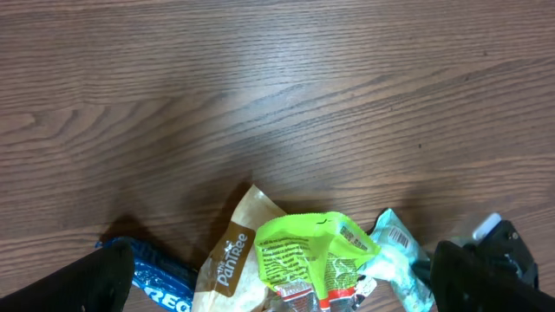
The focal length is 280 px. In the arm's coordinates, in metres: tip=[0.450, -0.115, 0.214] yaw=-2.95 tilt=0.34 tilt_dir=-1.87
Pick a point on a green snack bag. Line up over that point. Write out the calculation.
Green snack bag: pixel (315, 247)
Spot straight below the gripper: (244, 156)
Gap right in the picture ≈ 0.059 m
Gap up in the picture ≈ -0.073 m
Picture right, in the arm's axes = (cos(yaw), sin(yaw)) = (cos(-2.95), sin(-2.95)) = (-0.982, -0.190)
Picture up, in the arm's axes = (-sin(yaw), cos(yaw)) = (0.190, -0.982)
Move = gap right · picture right + gap up · picture up = 0.059 · (-0.982, -0.190) + (-0.073) · (0.190, -0.982) = (-0.072, 0.060) m
Target = tip + move = (0.450, -0.115) + (-0.072, 0.060) = (0.378, -0.055) m
Length of the move = √((-0.072)² + 0.060²) = 0.094 m
Lined up before the move (within 0.02 m)? 0.094 ≥ 0.02, so no
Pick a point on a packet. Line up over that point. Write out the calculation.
Packet: pixel (230, 290)
Spot straight below the gripper: (244, 156)
Gap right in the picture ≈ -0.018 m
Gap up in the picture ≈ -0.127 m
Picture right, in the arm's axes = (cos(yaw), sin(yaw)) = (cos(-2.95), sin(-2.95)) = (-0.982, -0.190)
Picture up, in the arm's axes = (-sin(yaw), cos(yaw)) = (0.190, -0.982)
Move = gap right · picture right + gap up · picture up = -0.018 · (-0.982, -0.190) + (-0.127) · (0.190, -0.982) = (-0.006, 0.128) m
Target = tip + move = (0.450, -0.115) + (-0.006, 0.128) = (0.444, 0.013) m
Length of the move = √((-0.006)² + 0.128²) = 0.128 m
Lined up before the move (within 0.02 m)? 0.128 ≥ 0.02, so no
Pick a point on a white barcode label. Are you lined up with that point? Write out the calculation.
White barcode label: pixel (397, 237)
Spot straight below the gripper: (244, 156)
Gap right in the picture ≈ 0.176 m
Gap up in the picture ≈ -0.095 m
Picture right, in the arm's axes = (cos(yaw), sin(yaw)) = (cos(-2.95), sin(-2.95)) = (-0.982, -0.190)
Picture up, in the arm's axes = (-sin(yaw), cos(yaw)) = (0.190, -0.982)
Move = gap right · picture right + gap up · picture up = 0.176 · (-0.982, -0.190) + (-0.095) · (0.190, -0.982) = (-0.191, 0.060) m
Target = tip + move = (0.450, -0.115) + (-0.191, 0.060) = (0.259, -0.055) m
Length of the move = √((-0.191)² + 0.060²) = 0.200 m
Lined up (within 0.02 m)? 0.200 ≥ 0.02, so no
